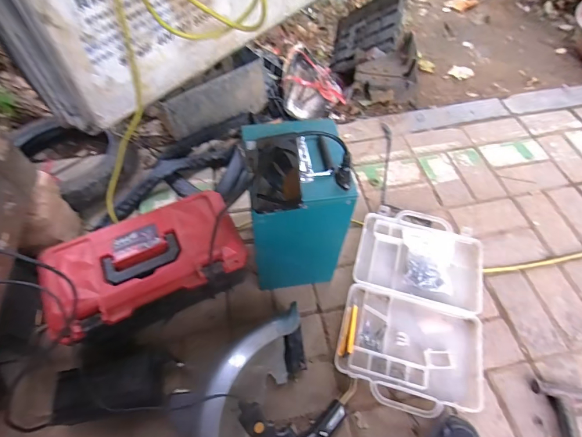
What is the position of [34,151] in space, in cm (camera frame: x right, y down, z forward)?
(-75.4, -19.6, 102.2)

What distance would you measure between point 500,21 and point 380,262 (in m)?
1.29

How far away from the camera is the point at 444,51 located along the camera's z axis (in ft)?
4.48

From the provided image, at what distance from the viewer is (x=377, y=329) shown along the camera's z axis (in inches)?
29.00

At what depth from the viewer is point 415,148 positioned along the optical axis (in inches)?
41.47

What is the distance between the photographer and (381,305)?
770 millimetres

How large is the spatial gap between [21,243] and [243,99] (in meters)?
0.66

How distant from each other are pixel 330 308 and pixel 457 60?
1.12m

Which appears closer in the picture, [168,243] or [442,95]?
[168,243]

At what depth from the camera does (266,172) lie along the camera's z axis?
938mm

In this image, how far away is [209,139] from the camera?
1.05 m

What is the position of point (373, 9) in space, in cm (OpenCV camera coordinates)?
(27.0, -68.7, 114.3)

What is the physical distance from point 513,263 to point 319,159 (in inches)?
23.38

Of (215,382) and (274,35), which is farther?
(274,35)

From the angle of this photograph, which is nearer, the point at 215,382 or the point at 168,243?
the point at 215,382

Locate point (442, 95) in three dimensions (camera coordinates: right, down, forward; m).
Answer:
(0.521, -0.422, 1.193)

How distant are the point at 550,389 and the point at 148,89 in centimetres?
93.8

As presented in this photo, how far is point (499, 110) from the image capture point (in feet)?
3.71

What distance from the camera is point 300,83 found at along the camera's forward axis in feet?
3.51

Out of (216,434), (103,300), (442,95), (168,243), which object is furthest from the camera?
(442,95)

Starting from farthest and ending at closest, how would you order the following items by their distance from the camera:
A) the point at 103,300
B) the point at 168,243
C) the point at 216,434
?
the point at 168,243 → the point at 103,300 → the point at 216,434

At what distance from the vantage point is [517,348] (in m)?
0.74

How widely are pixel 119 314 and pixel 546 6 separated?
1.90 m
